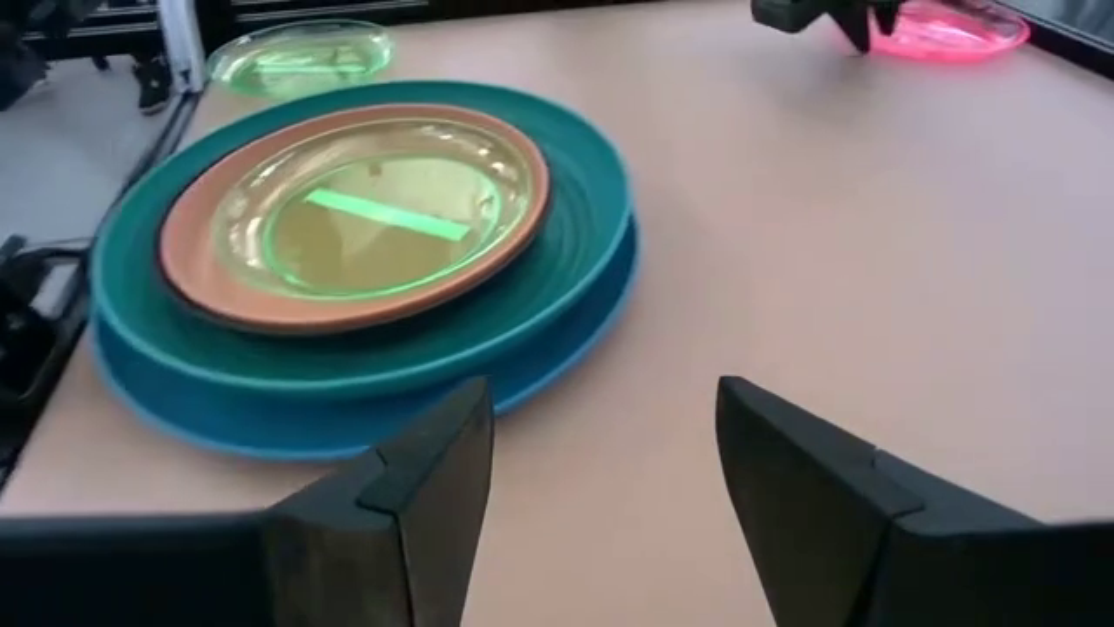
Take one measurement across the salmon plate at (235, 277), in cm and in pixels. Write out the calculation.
Actual size ≈ 18.1 cm
Edges: (160, 262), (549, 175)
Apparent size = √((549 - 160)² + (262 - 175)²) = 399 px
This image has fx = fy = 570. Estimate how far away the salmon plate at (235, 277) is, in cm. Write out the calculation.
Depth = focal length × actual size / apparent size = 570 × 18.1 / 399 = 25.9 cm
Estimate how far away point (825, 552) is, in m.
0.073
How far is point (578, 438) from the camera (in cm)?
22.6
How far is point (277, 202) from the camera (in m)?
0.293
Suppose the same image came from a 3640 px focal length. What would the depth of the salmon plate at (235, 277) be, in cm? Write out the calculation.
Depth = focal length × actual size / apparent size = 3640 × 18.1 / 399 = 165.1 cm
